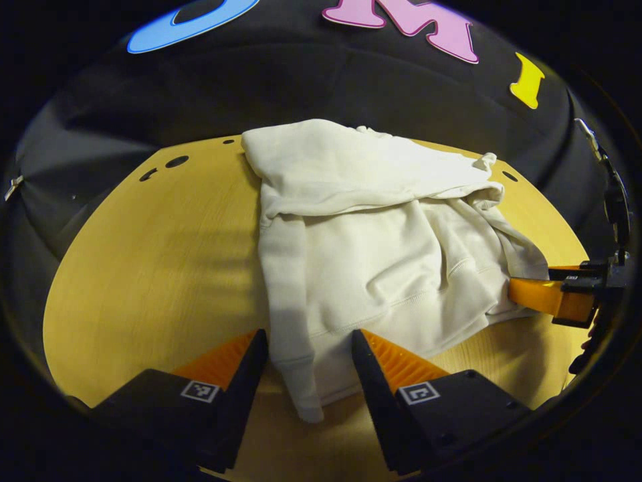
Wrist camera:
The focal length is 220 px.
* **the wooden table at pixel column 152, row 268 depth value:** 16.1 cm
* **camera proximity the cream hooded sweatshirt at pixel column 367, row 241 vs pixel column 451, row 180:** the cream hooded sweatshirt at pixel column 367, row 241
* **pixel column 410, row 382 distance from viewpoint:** 6.8 cm
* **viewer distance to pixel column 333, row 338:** 12.7 cm
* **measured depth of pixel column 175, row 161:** 33.4 cm
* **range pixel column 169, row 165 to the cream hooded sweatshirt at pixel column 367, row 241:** 40.6 cm
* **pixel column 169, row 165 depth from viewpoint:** 32.2 cm
